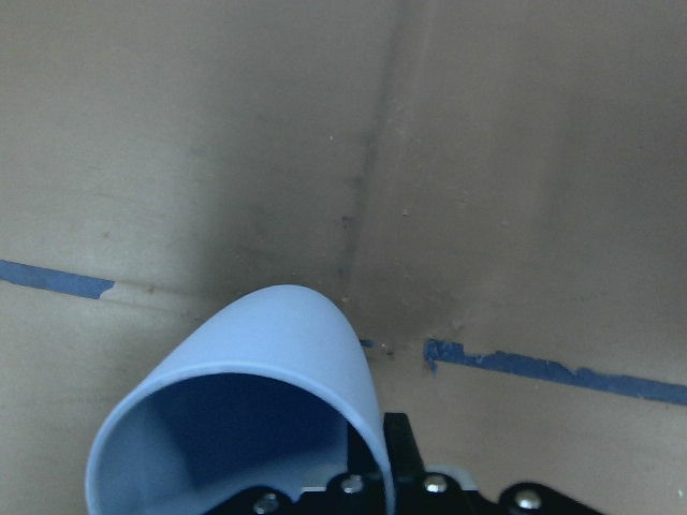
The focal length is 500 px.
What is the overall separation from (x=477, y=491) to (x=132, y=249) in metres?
0.179

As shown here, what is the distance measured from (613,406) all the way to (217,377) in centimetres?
18.9

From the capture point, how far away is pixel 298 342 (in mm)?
146

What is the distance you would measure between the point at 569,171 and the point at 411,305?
0.094 metres

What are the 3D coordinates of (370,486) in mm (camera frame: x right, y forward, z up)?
(5, 113, -52)

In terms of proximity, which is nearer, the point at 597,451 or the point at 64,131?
the point at 64,131

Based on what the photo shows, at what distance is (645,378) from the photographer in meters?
0.240

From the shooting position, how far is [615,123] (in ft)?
0.730

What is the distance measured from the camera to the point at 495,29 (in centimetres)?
21.6

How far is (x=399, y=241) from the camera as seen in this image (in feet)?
0.751

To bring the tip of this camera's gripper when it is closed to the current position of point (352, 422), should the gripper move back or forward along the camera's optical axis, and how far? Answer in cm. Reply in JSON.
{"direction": "back", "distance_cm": 3.2}

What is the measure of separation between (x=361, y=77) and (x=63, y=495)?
0.248 meters

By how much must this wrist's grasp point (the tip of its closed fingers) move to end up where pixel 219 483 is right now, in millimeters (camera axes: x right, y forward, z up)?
(-56, 9, -19)

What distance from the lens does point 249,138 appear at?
0.221m

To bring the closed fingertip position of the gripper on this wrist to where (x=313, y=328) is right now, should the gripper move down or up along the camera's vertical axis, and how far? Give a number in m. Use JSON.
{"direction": "up", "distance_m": 0.034}

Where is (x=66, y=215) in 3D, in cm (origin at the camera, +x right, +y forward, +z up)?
(-12.8, 22.5, 1.9)

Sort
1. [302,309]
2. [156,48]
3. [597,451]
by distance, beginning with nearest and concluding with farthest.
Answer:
[302,309]
[156,48]
[597,451]

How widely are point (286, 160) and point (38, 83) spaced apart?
0.113 meters

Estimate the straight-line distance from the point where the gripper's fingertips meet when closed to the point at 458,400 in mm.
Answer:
91

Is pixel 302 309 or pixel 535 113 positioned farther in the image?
pixel 535 113

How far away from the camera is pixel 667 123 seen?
223 millimetres

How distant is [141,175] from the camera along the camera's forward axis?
0.223 meters

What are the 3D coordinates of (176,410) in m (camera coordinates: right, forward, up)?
(-0.061, 0.177, -0.055)

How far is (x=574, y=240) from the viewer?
0.230 meters

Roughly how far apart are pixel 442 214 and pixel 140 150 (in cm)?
13.9

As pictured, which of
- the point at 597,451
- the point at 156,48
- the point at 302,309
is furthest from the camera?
the point at 597,451

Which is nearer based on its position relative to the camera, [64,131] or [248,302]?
[248,302]
